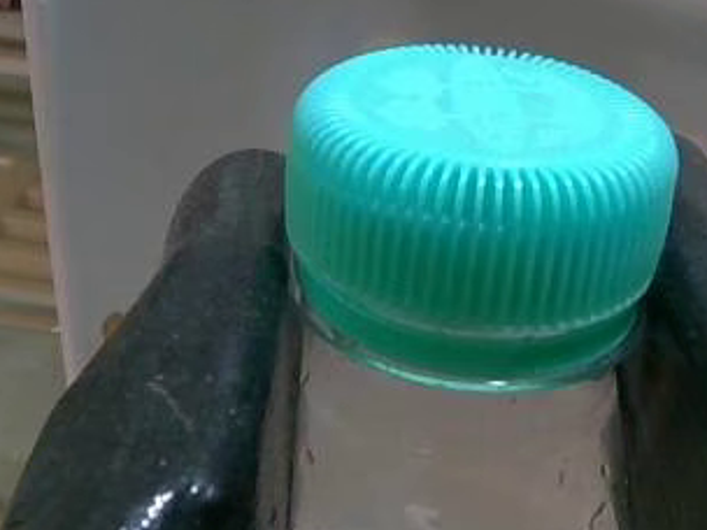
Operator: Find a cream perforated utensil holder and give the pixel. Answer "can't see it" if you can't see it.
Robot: can't see it
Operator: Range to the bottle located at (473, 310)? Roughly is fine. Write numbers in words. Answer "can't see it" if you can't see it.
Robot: Seven centimetres.
